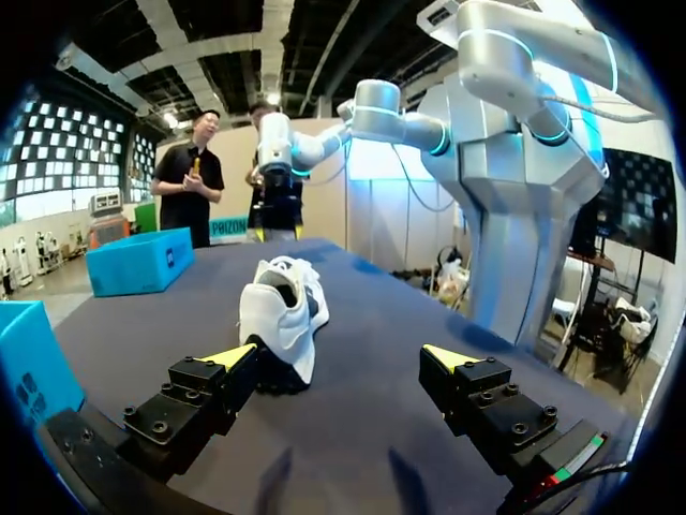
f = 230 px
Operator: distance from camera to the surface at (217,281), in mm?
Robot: 575
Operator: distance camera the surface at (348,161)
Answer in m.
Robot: 2.06
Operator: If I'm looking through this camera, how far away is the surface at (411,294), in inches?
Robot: 19
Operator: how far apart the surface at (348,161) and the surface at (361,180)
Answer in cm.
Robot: 29
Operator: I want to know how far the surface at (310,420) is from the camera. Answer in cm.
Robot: 19
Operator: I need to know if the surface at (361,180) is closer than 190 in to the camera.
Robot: Yes
